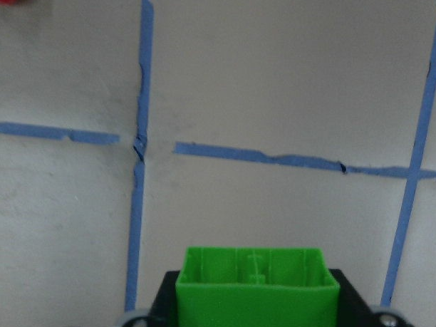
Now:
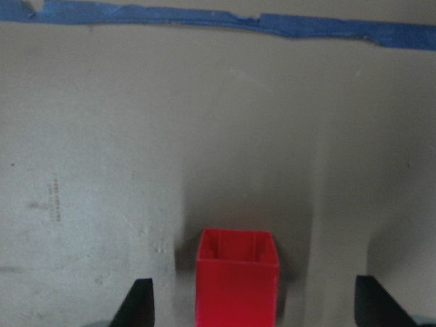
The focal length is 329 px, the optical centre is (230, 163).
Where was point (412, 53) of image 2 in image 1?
out of view
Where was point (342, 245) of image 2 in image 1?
out of view
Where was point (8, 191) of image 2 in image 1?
out of view
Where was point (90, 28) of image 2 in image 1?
out of view
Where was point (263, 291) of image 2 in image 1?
out of view
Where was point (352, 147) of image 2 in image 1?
out of view
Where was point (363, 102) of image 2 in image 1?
out of view
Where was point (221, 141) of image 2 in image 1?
out of view
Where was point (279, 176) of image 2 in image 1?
out of view
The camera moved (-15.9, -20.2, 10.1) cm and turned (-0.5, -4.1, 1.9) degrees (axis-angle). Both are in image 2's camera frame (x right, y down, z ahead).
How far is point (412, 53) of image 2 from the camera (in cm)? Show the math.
Match in image 1: out of view, so can't triangulate
Depth by eye ≈ 13.8 cm
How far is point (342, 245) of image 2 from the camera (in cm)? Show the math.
Match in image 1: out of view, so can't triangulate
Depth by eye ≈ 15.4 cm
